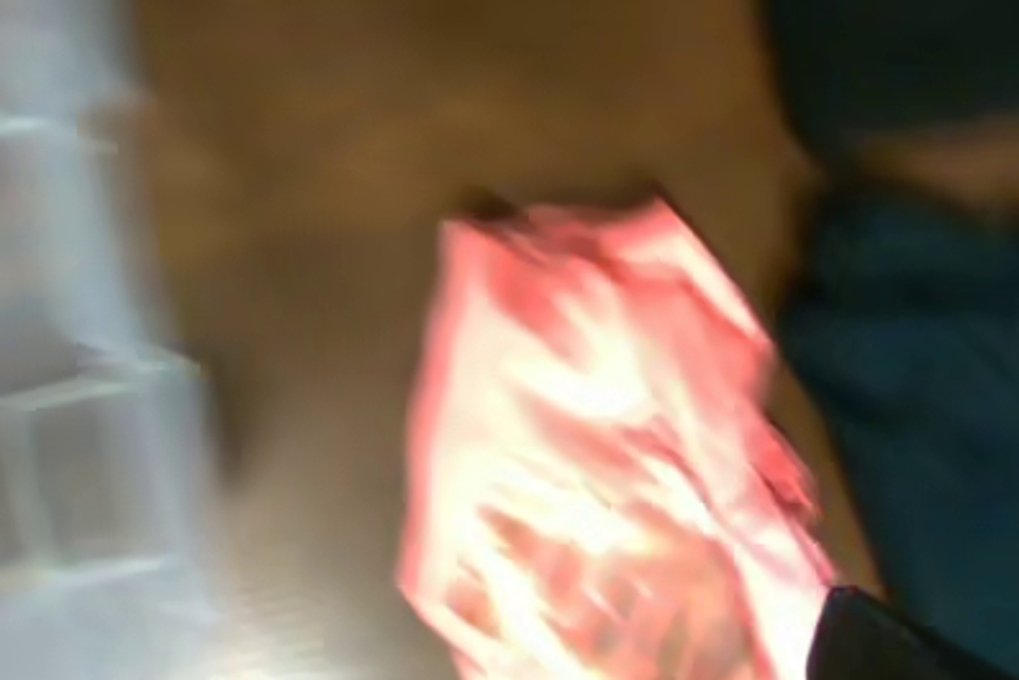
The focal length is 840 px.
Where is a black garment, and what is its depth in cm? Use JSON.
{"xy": [997, 345], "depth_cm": 30.4}
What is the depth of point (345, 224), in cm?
31.8
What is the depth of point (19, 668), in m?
0.315
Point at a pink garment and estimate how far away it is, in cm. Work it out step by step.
Position in the image: (614, 565)
Edge pixels: (410, 509), (811, 502)
Size in pixels = sqrt((811 - 410)**2 + (509 - 502)**2) = 401 px
Actual size ~ 14.6 cm
Distance = focal length * actual size / size in pixels = 840 * 14.6 / 401 = 30.6 cm
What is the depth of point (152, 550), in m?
0.316
